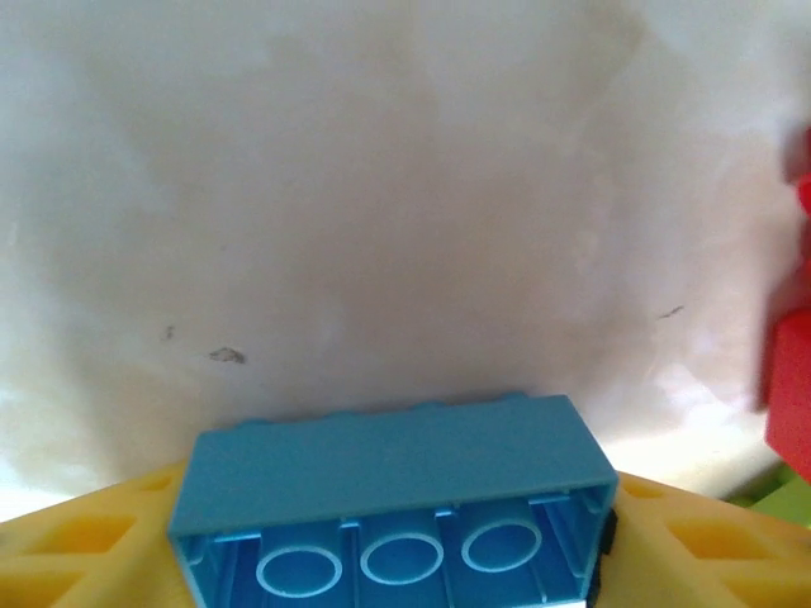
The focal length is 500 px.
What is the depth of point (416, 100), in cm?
6.6
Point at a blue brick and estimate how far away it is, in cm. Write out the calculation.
Position in the image: (474, 506)
Opposite edges: (178, 500), (612, 500)
Size in the image = 612 - 178 = 434 px
Actual size ~ 6.5 cm
Depth = focal length * actual size / size in the image = 500 * 6.5 / 434 = 7.5 cm
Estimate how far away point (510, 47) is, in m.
0.064
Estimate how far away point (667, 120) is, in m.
0.071
